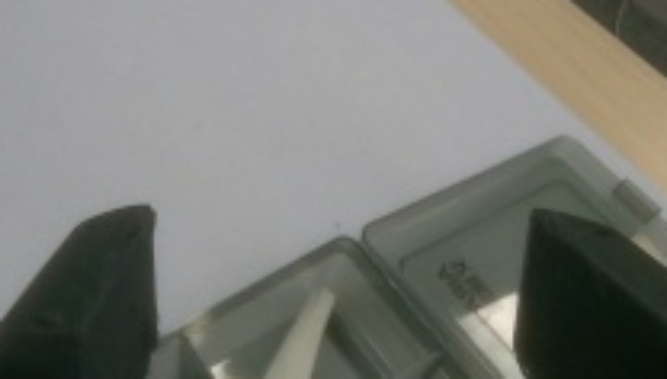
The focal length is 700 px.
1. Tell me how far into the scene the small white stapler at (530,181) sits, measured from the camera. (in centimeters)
no small white stapler visible
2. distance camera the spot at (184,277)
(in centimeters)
25.6
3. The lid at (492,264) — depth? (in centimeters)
26.9
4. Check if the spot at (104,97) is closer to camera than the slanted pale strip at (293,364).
no
